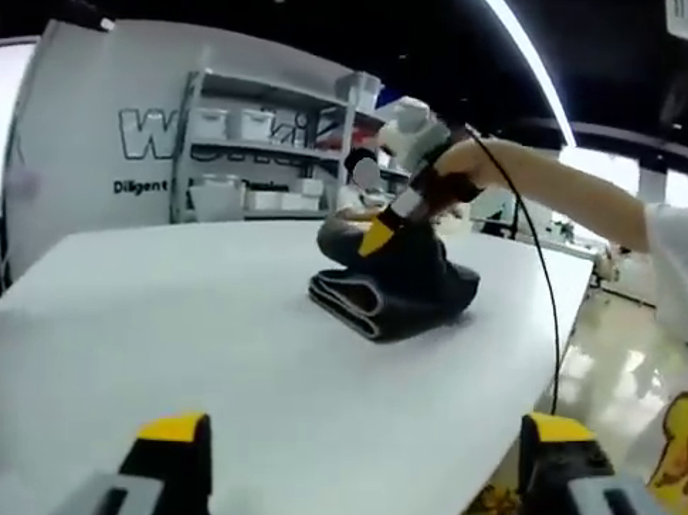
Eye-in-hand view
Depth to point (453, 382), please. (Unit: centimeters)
The camera is 22.3 cm from point (453, 382).
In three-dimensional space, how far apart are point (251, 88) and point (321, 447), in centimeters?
Straight line: 277.9 cm.
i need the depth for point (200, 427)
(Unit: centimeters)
That's 9.0 cm.
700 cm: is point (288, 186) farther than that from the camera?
No.
